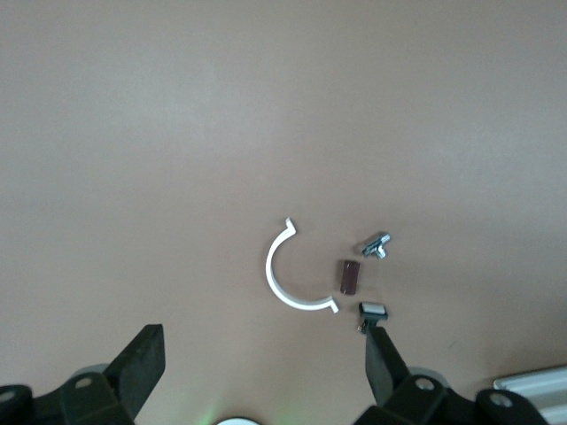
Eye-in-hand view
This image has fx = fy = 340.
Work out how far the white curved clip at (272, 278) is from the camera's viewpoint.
65.0 centimetres

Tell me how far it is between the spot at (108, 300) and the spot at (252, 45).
56.5 centimetres

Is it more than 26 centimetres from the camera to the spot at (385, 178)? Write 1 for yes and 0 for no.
1

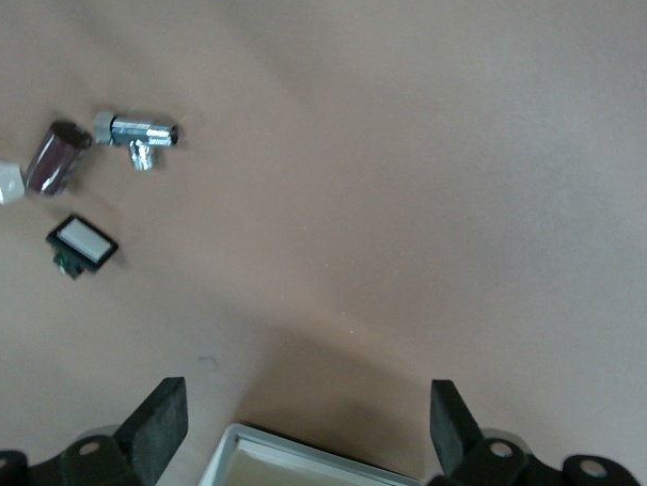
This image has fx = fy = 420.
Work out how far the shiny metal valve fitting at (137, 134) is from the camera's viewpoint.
31.1 centimetres

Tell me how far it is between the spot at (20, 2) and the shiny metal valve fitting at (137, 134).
11.1 centimetres

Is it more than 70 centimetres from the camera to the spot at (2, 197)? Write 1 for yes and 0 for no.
0

